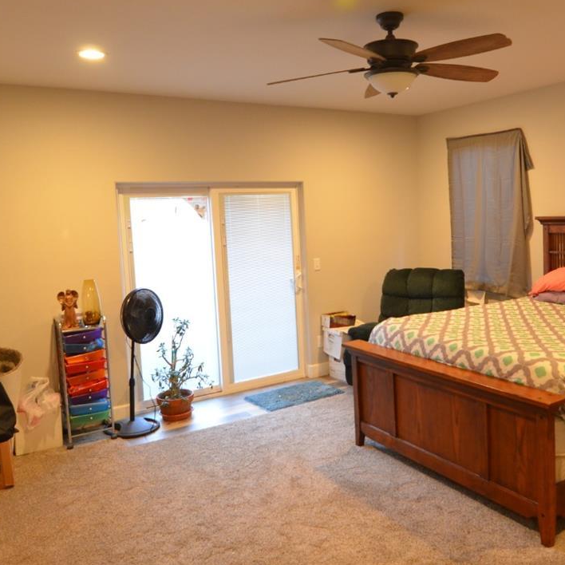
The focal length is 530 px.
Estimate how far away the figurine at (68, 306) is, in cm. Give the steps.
Edges: (66, 289), (71, 328)
True span ≈ 30.3 cm
Span in pixels = √((71 − 66)² + (328 − 289)²) = 39 px
Distance from the camera = focal length × true span ÷ span in pixels = 530 × 30.3 ÷ 39 = 411.8 cm
